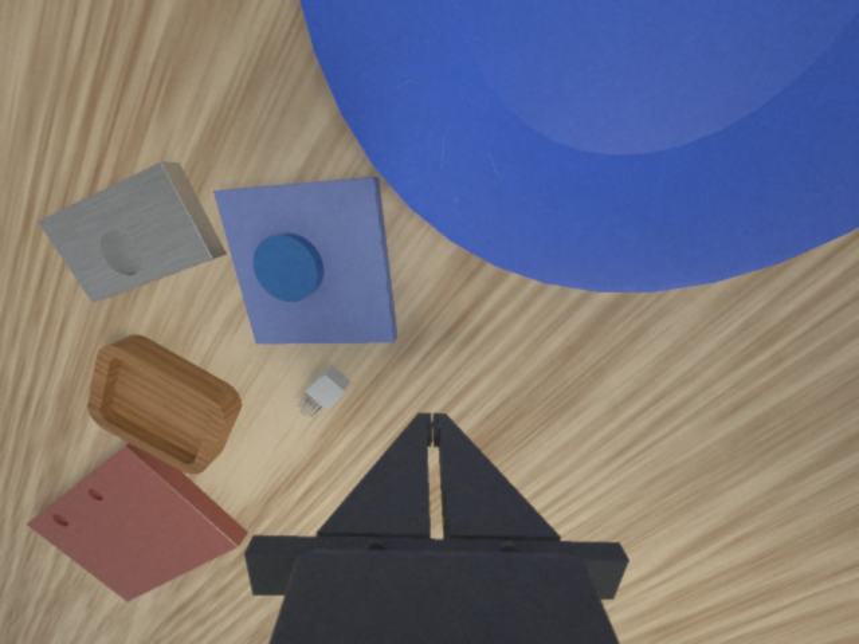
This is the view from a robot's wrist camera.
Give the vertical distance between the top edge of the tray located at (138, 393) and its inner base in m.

0.008

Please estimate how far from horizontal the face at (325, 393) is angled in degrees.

2

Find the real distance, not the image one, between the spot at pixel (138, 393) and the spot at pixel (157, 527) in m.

0.123

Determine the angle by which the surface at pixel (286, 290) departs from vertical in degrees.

90

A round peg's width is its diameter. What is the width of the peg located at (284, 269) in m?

0.033

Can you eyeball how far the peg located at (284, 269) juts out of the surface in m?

0.008

